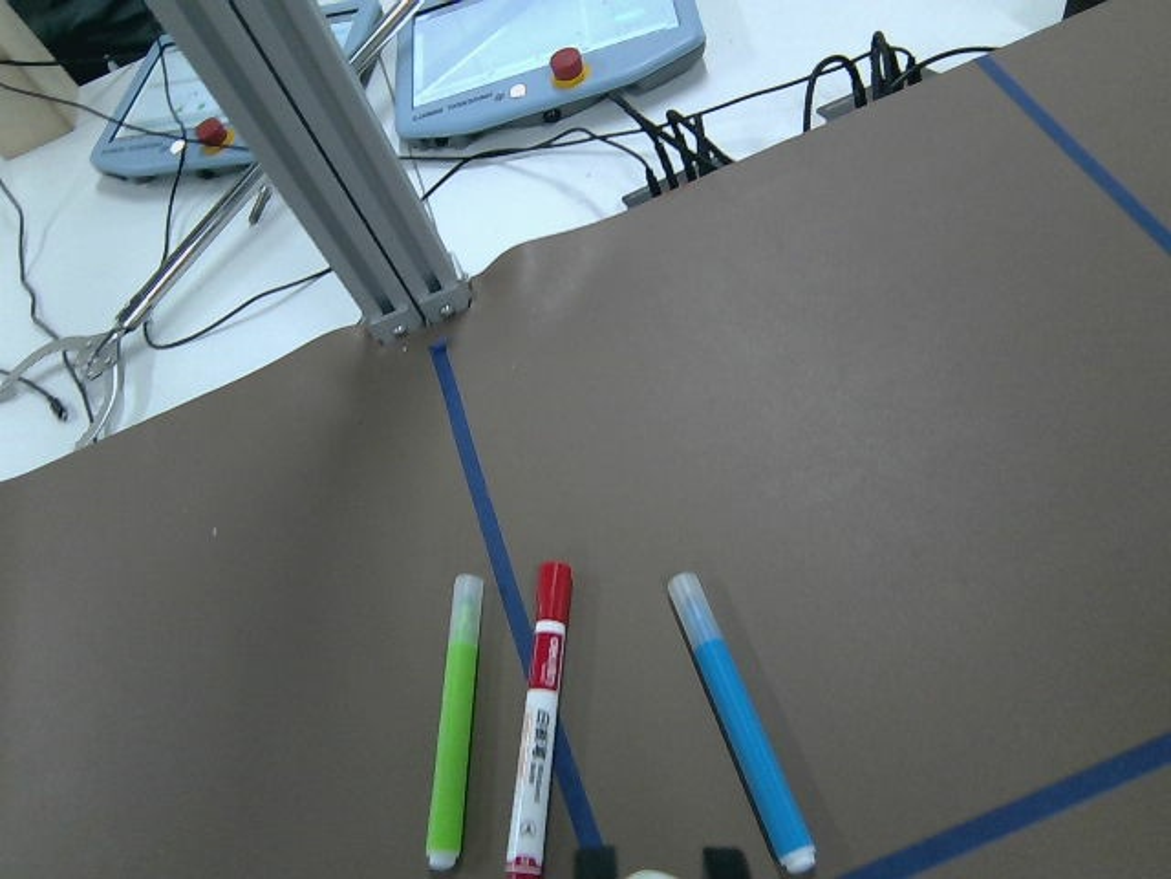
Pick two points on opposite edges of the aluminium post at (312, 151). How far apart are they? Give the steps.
Physical size ≈ 6.4 cm
Edges: (271, 180), (372, 111)
Size in the image = √((372 − 271)² + (180 − 111)²) = 122 px
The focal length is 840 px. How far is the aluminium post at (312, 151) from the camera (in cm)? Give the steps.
Depth = focal length × physical size / size in the image = 840 × 6.4 / 122 = 44.1 cm
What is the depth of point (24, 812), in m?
0.444
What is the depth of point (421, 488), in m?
0.490
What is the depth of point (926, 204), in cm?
50.7
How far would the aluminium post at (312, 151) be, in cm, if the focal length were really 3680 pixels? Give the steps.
Depth = focal length × physical size / size in the image = 3680 × 6.4 / 122 = 193.0 cm
